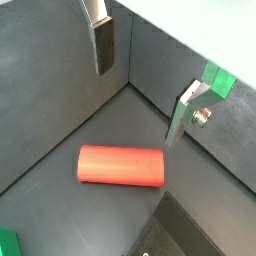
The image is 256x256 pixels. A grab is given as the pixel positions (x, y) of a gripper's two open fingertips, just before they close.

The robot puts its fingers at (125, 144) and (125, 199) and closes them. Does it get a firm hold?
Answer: Yes

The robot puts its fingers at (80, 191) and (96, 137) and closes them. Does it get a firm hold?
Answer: No

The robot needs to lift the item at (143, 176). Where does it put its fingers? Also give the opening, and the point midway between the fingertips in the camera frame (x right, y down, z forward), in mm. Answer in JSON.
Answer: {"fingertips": [[117, 199], [126, 143]], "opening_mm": 89, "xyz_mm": [-5, 57, 297]}

